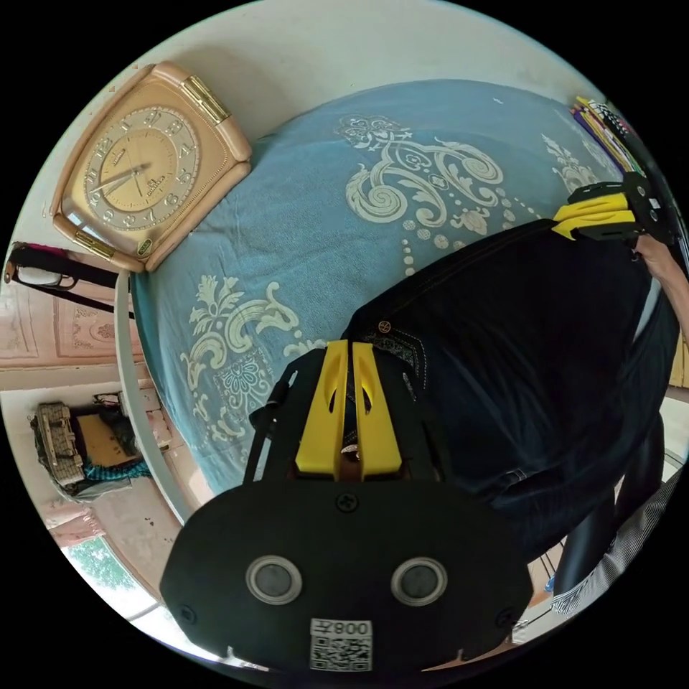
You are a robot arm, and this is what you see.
distance camera to pixel x=445, y=489 (millimetres) = 48
more remote of pixel x=244, y=292 and pixel x=393, y=257 = pixel x=244, y=292
depth reading for pixel x=309, y=197 (millimetres) = 225
distance pixel x=393, y=257 to pixel x=309, y=197 (millimetres) = 146
pixel x=219, y=193 camera range (millimetres) = 253
range pixel x=445, y=489 to pixel x=463, y=323 (millimetres) = 171
